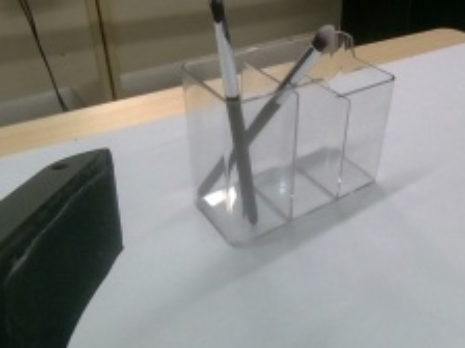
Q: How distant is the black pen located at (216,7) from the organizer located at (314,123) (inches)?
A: 3.8 inches.
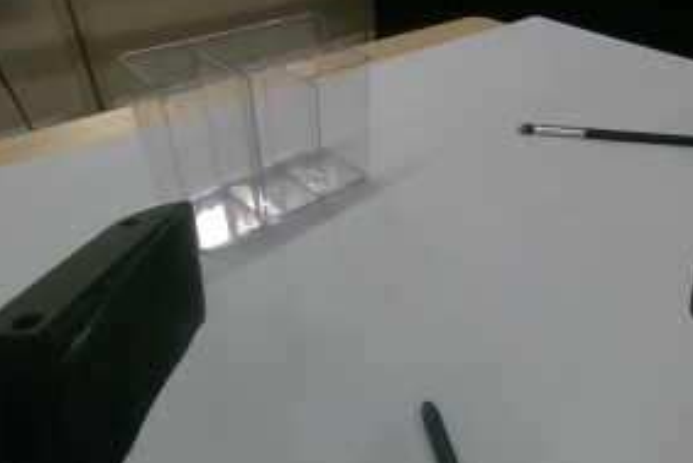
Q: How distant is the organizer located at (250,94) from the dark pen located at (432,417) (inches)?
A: 6.9 inches.
